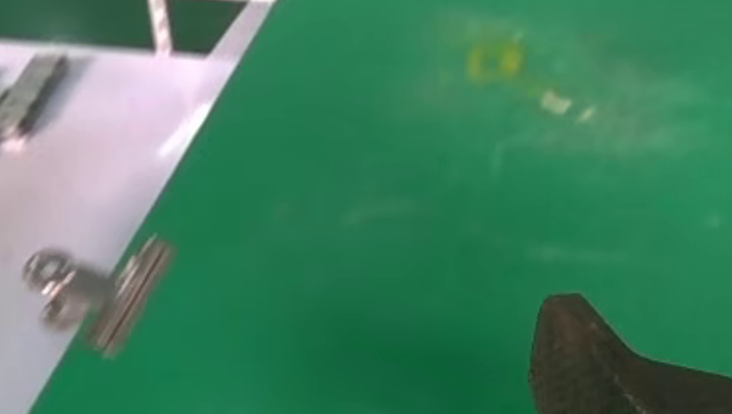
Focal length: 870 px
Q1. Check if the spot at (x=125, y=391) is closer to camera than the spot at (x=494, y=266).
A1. yes

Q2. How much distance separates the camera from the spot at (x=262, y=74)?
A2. 54.5cm

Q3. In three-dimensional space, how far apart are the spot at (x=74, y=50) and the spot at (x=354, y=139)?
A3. 40.3cm

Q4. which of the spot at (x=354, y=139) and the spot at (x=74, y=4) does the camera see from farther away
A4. the spot at (x=74, y=4)

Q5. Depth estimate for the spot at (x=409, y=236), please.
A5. 43.7cm

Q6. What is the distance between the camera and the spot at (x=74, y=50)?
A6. 78.1cm

